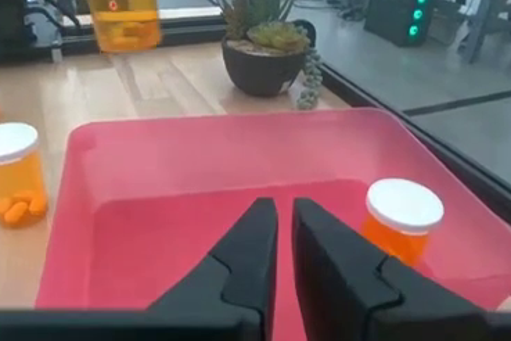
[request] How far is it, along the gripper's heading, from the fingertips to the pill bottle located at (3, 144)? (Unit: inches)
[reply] 7
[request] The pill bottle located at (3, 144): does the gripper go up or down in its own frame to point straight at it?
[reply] down
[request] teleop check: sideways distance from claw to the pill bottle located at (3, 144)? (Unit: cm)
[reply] left: 17
